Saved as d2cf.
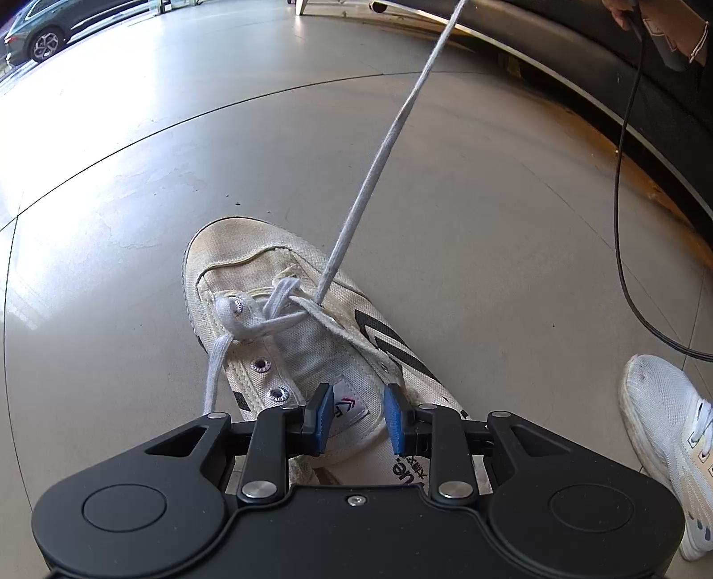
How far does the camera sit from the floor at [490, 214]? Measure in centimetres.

31.0 centimetres

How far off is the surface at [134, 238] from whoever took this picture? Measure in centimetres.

25.9 centimetres

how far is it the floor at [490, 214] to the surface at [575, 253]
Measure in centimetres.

10.5 centimetres

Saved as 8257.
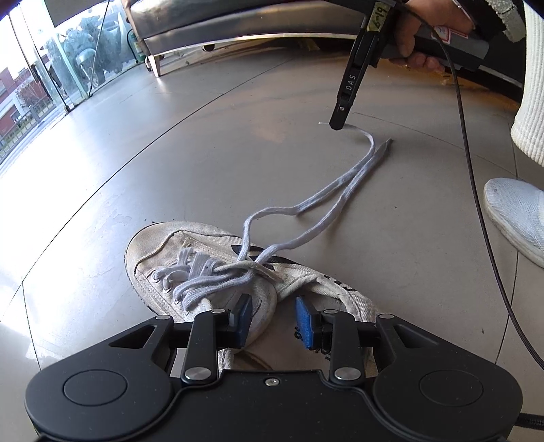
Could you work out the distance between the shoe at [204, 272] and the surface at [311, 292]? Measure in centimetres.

7.9 centimetres

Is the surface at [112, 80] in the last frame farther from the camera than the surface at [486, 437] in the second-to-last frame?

yes

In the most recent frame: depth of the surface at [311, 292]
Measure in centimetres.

18.0 centimetres

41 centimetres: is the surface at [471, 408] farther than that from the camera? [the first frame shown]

no

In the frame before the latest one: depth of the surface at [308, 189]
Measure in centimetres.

30.1 centimetres

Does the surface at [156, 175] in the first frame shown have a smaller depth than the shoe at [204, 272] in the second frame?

no

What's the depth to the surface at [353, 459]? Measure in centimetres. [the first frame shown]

15.0 centimetres

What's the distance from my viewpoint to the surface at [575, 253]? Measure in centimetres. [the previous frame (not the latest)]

29.9 centimetres

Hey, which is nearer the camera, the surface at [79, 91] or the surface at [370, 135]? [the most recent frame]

the surface at [370, 135]

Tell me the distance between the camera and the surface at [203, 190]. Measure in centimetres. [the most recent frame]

31.1 centimetres

